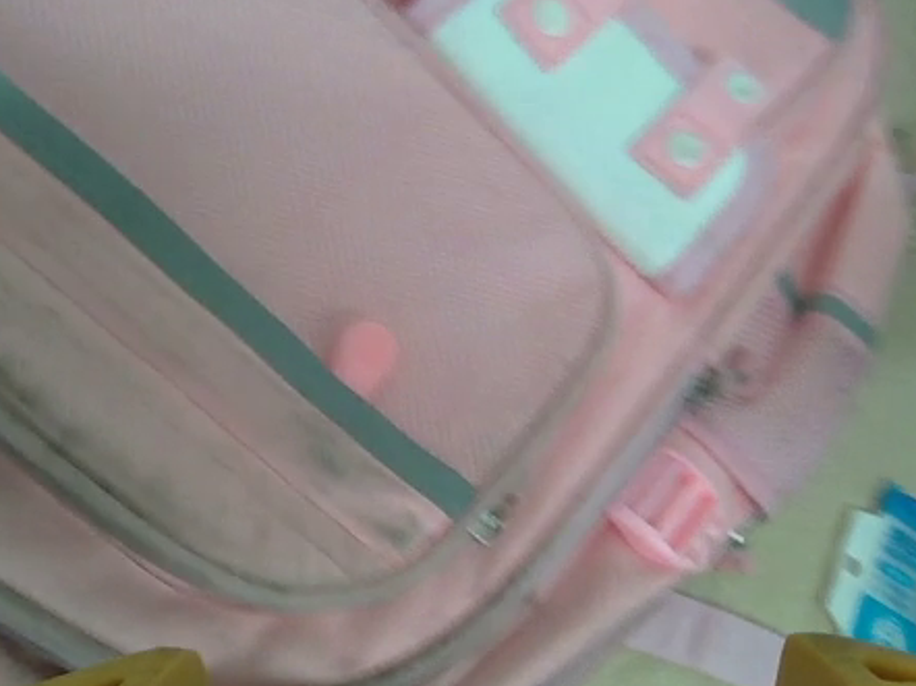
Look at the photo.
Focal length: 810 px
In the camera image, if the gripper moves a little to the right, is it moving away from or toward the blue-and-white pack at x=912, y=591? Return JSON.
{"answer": "toward"}
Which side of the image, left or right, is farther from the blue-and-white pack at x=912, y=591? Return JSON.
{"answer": "left"}
